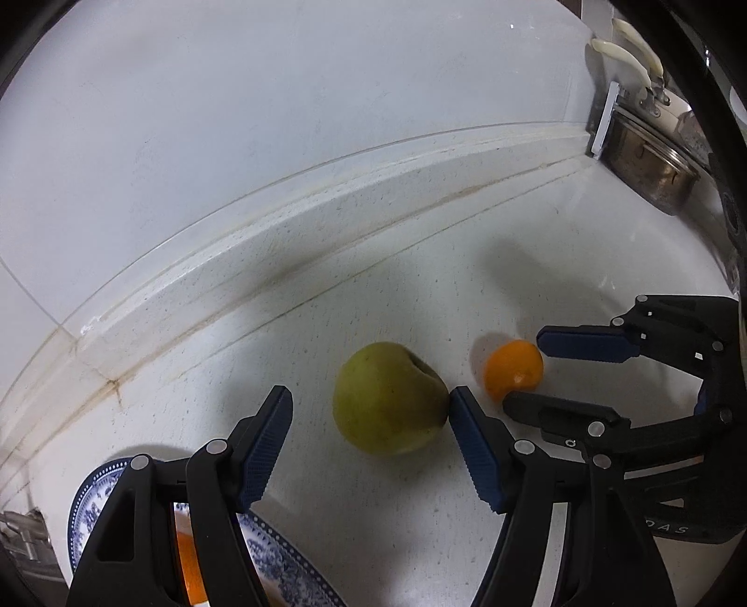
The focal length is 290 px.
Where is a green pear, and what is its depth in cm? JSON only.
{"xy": [390, 403], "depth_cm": 9.8}
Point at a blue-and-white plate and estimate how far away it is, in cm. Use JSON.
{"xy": [265, 544], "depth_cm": 9.2}
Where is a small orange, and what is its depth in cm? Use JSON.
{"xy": [514, 365], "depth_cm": 12.2}
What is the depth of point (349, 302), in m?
0.179
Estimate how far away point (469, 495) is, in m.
0.113
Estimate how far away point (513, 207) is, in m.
0.235
